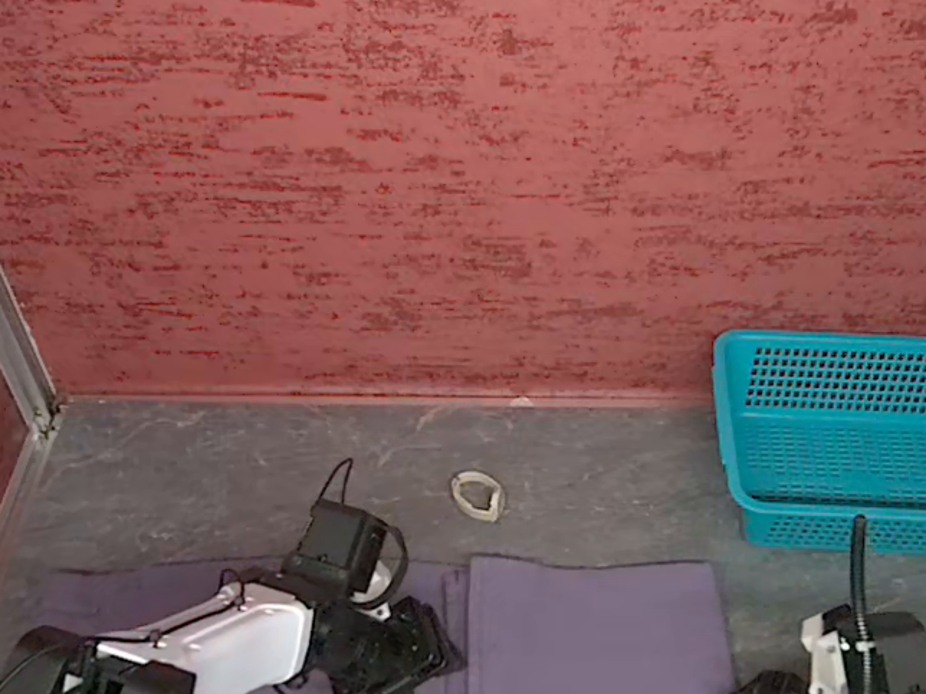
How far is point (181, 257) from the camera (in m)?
1.11
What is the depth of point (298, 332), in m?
1.19
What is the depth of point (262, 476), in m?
1.17
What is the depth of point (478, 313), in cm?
117.1
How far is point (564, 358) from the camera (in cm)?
122.2
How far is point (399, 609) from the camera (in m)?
0.89
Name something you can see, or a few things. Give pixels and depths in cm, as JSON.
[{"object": "beige rubber band", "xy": [495, 510], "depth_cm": 111.4}]
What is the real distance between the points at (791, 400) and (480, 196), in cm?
44.0
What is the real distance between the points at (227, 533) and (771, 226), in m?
0.66
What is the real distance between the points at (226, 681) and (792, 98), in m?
0.74
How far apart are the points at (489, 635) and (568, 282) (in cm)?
40.0
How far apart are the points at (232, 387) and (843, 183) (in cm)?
72.5
